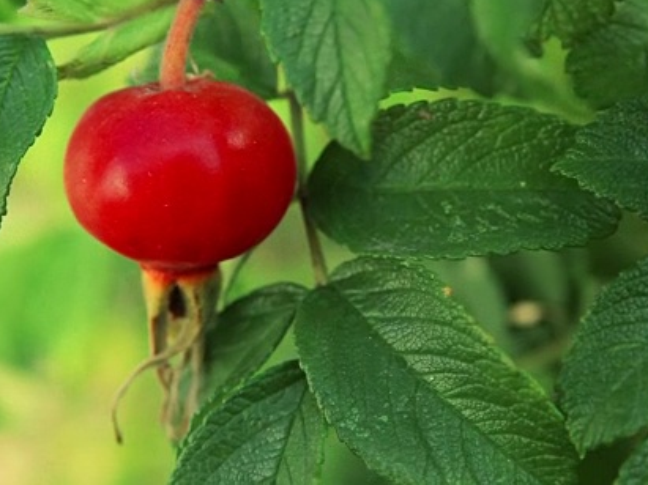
distance the plant stem at pixel (7,27) to the rose hip fruit at pixel (180,174) - 1 inch
the reddish stem at pixel (180,38) depth from viewpoint - 9 inches
dist pixel (610,367) to pixel (256,129) - 2 inches
the rose hip fruit range from camera - 9 inches
camera range to the plant stem at pixel (7,27) - 9 inches
depth at pixel (448,208) - 9 inches
pixel (610,367) depth - 8 inches
pixel (256,129) depth estimate - 9 inches
